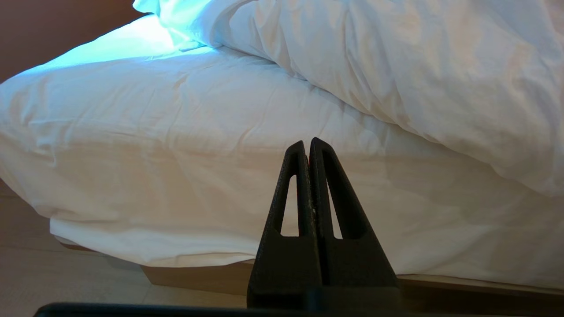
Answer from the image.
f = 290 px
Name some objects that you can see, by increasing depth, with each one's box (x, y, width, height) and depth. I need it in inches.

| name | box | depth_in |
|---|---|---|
| white duvet | [134, 0, 430, 196] | 10.0 |
| white bed | [0, 15, 564, 274] | 16.5 |

